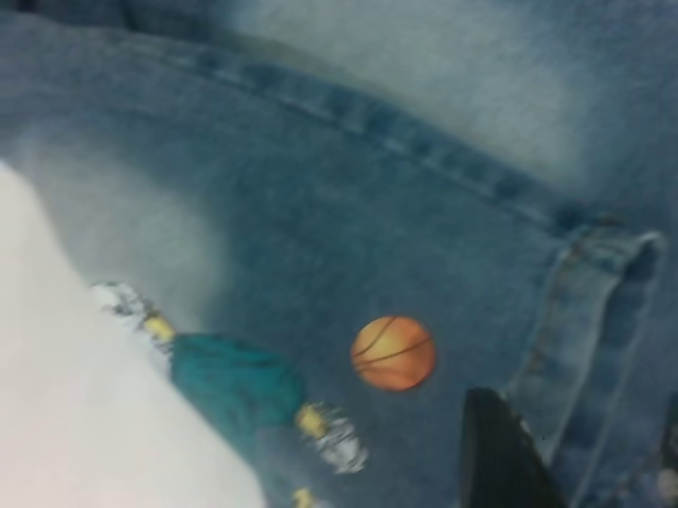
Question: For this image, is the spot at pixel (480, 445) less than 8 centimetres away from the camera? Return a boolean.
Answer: false

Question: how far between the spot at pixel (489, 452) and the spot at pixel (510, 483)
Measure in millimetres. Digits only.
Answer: 8

